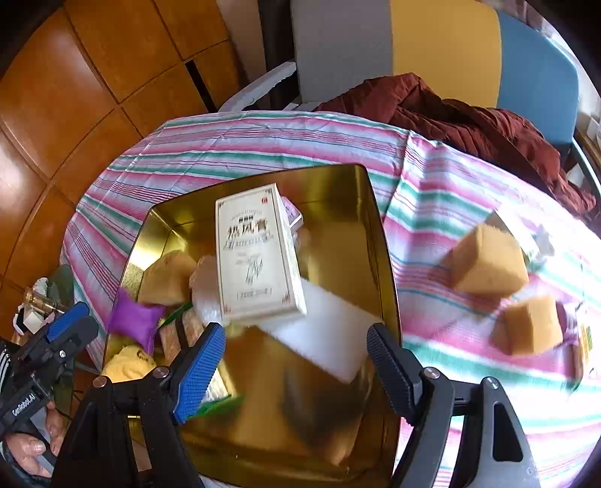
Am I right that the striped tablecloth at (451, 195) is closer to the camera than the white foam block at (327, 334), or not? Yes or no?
No
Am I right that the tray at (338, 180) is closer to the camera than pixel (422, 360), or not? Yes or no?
No
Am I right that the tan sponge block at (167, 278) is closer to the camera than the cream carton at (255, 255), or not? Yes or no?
No
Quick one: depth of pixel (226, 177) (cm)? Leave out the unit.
33
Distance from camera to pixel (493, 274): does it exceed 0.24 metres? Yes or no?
No
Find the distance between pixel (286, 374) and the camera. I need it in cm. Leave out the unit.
18
